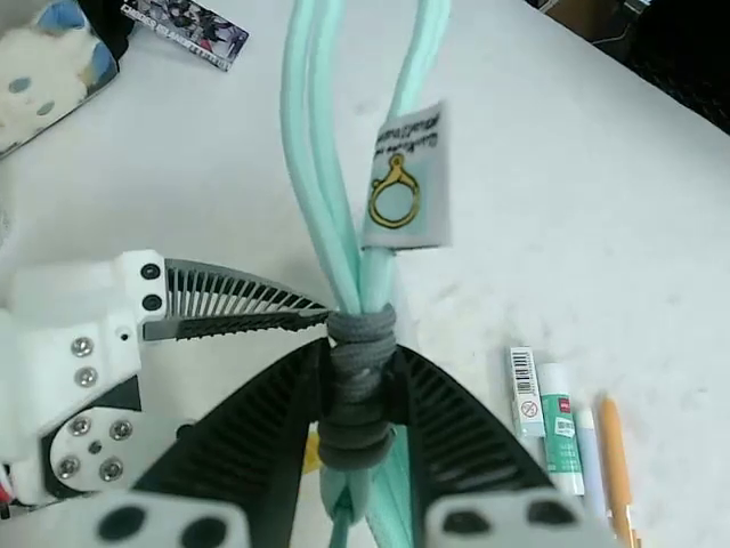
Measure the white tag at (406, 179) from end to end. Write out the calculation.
True size ~ 3.3 cm
Edges: (406, 114), (406, 249)
Size in the image = 249 - 114 = 135 px
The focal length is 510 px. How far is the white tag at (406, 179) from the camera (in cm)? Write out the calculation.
Distance from the camera = focal length * true size / size in the image = 510 * 3.3 / 135 = 12.5 cm
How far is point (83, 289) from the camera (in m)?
0.150
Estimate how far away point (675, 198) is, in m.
0.385
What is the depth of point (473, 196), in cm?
38.7
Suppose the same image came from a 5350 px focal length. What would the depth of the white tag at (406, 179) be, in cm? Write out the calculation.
Distance from the camera = focal length * true size / size in the image = 5350 * 3.3 / 135 = 130.8 cm
